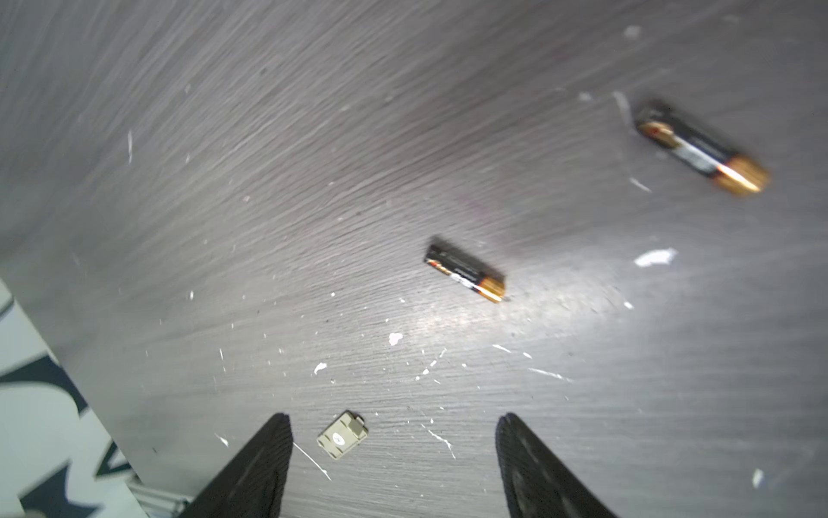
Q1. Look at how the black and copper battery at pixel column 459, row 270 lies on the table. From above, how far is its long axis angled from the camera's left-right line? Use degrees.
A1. 25

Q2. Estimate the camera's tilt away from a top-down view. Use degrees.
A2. 27

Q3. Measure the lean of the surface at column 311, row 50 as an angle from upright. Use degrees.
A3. 90

